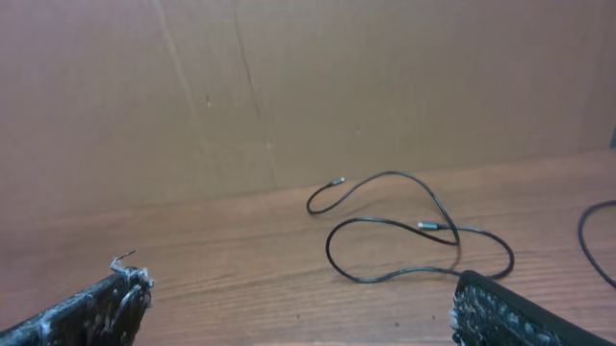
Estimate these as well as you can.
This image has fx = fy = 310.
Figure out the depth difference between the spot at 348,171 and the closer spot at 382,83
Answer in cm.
Depth difference is 9.2 cm.

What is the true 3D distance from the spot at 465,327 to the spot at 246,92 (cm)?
Around 59.4 cm.

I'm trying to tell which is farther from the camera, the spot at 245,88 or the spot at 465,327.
Probably the spot at 245,88.

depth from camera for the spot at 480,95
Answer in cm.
About 57.8 cm.

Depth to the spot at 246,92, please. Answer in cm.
The depth is 62.5 cm.

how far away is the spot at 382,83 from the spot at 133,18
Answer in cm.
About 48.4 cm.

